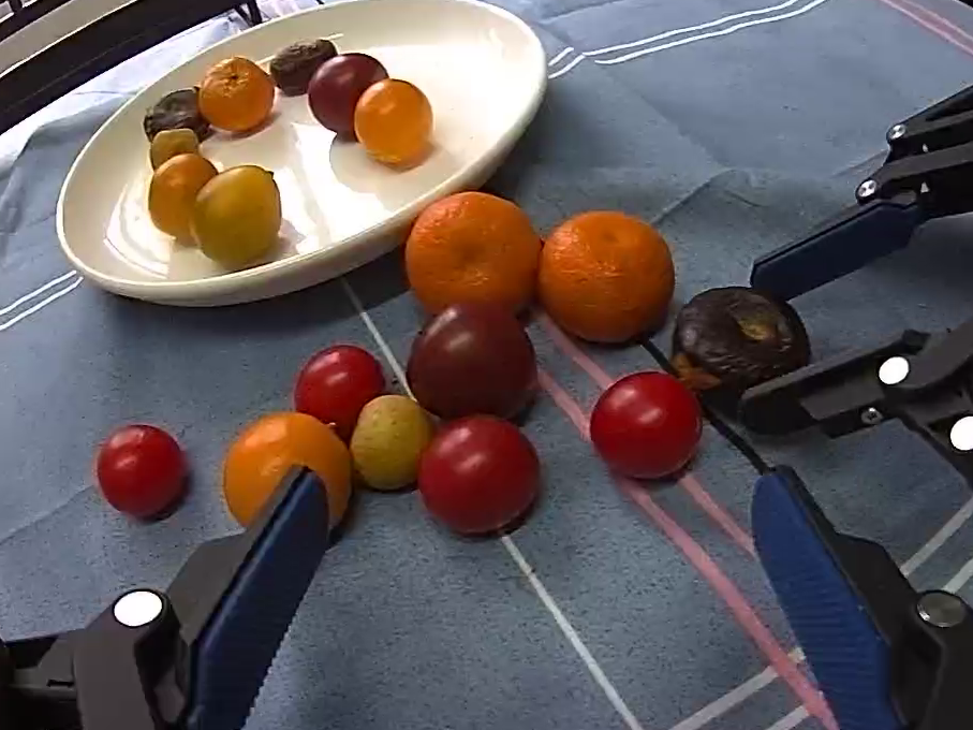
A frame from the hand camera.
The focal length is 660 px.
- Cutting the print down the middle and keeping only the right piece, would you still have most of the dark brown fruit located at (x=736, y=338)?
= yes
- Ignoring the half of the frame that the dark brown fruit located at (x=736, y=338) is in, which half remains to look at, right or left?
= left
